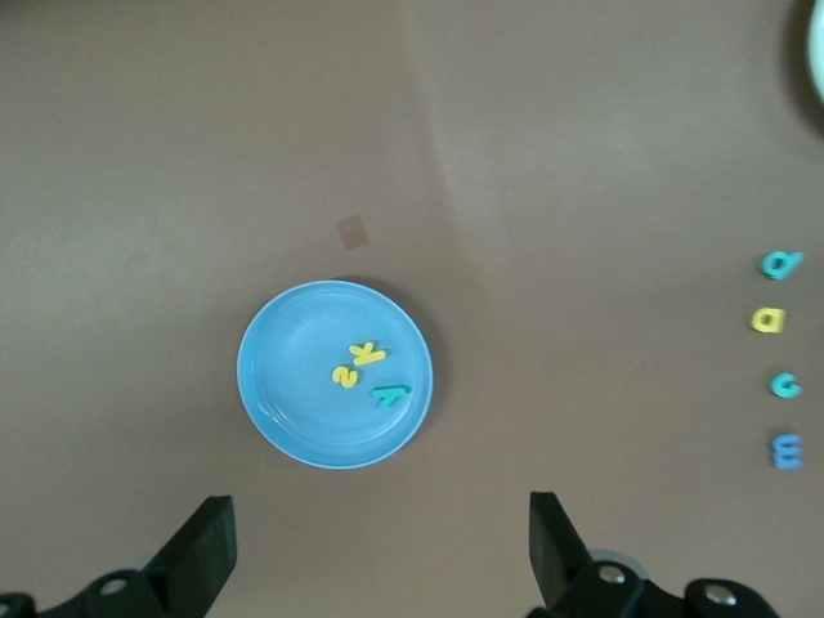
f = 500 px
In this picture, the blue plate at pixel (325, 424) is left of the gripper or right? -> left
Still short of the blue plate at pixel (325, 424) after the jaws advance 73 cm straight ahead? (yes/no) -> No
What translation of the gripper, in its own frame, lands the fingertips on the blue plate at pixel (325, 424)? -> Left 8.7 cm, down 8.6 cm, forward 36.0 cm
